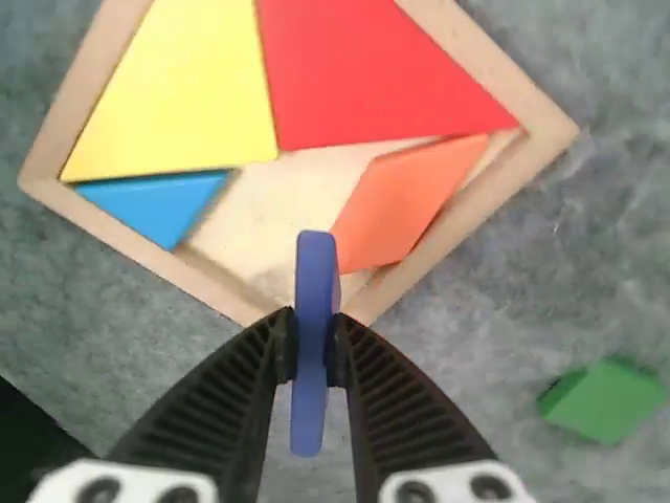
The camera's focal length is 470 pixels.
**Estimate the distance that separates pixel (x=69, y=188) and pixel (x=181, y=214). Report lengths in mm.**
36mm

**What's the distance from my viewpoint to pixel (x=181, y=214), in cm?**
15.7cm

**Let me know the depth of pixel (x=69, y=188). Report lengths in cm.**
15.4cm

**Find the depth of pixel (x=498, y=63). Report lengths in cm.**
13.3cm

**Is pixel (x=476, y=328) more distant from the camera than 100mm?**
yep

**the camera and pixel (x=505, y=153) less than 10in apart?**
yep

